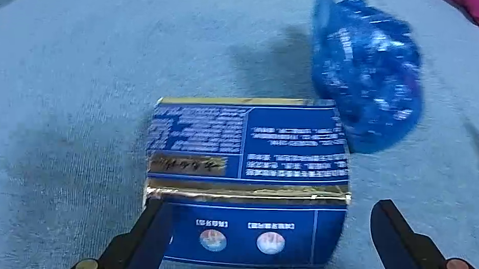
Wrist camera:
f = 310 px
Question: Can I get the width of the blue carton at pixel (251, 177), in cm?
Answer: 8.2 cm

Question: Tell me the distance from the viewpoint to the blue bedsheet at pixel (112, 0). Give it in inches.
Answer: 10.4 in

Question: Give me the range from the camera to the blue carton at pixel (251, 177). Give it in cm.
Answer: 12.3 cm

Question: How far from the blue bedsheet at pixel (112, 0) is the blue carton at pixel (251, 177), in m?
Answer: 0.248 m

